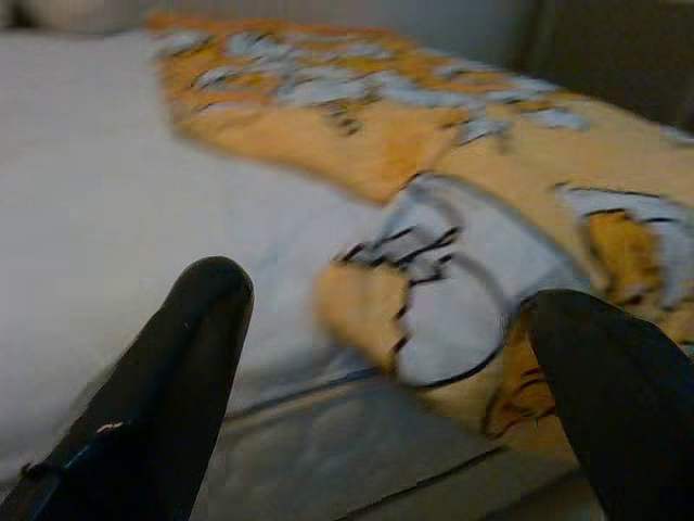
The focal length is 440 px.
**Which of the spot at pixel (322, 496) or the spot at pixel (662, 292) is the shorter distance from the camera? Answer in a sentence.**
Comparing the spot at pixel (322, 496) and the spot at pixel (662, 292), the smaller distance from the camera belongs to the spot at pixel (322, 496).

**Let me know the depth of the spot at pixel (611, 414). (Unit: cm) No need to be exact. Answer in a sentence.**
The distance between the lens and the spot at pixel (611, 414) is 7 centimeters.

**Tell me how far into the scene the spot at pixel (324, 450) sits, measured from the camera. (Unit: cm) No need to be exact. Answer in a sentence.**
The spot at pixel (324, 450) lies at roughly 40 centimeters from the camera.

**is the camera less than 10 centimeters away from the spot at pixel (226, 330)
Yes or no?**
Yes.

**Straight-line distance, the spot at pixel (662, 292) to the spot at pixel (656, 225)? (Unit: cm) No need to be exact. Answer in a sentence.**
Measured in 3D, the distance from the spot at pixel (662, 292) to the spot at pixel (656, 225) is 8 centimeters.

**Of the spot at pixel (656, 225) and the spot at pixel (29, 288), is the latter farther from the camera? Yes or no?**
No.

